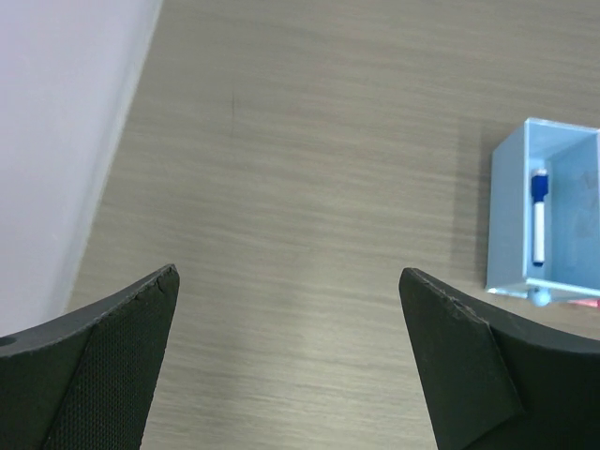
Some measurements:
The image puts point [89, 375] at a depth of 0.08 metres.
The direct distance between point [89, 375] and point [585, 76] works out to 0.61 metres.
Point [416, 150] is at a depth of 0.42 metres.
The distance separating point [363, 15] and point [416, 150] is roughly 0.19 metres.
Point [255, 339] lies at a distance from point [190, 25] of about 0.37 metres.
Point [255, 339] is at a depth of 0.36 metres.
